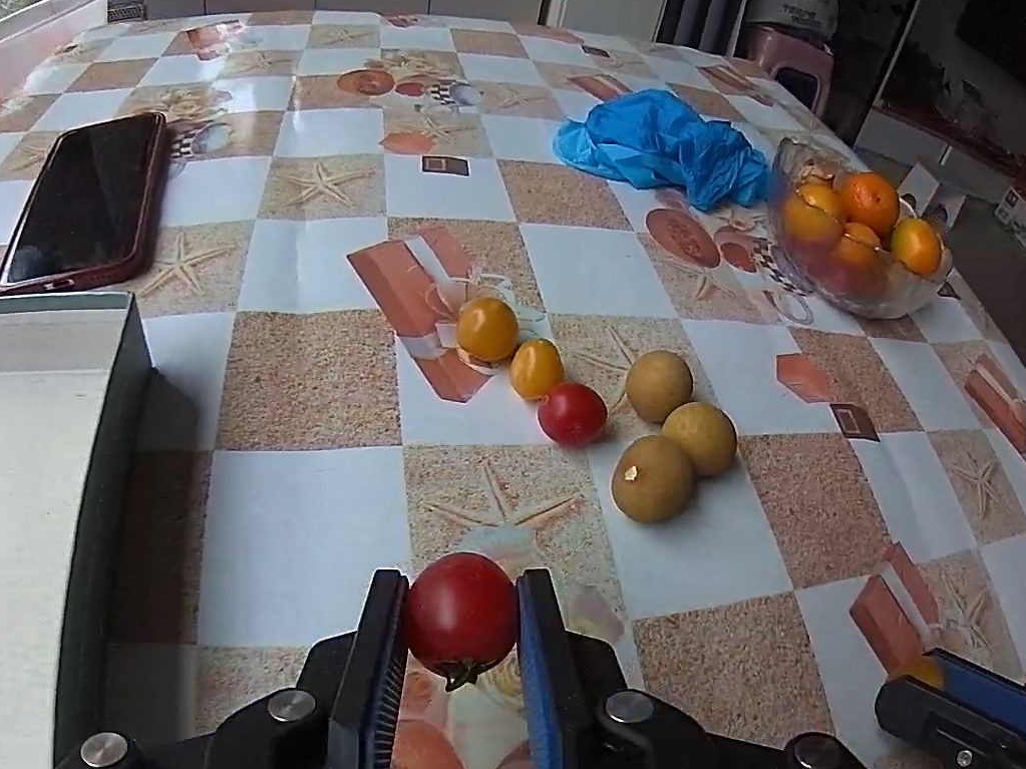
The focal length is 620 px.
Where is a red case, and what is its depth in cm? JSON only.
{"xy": [86, 202], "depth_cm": 25.7}
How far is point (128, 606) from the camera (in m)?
0.16
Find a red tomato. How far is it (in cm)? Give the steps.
Position in the image: (461, 615)
Endpoints: (418, 660), (505, 573)
Apparent span = √((505 - 418)² + (660 - 573)²) = 123 px
Real span ≈ 2.3 cm
Distance = focal length · real span / apparent span = 620 · 2.3 / 123 = 11.6 cm
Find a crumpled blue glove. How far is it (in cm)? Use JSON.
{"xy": [662, 147], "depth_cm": 32.0}
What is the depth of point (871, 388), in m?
0.26
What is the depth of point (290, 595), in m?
0.17
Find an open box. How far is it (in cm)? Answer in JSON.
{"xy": [111, 446], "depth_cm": 16.3}
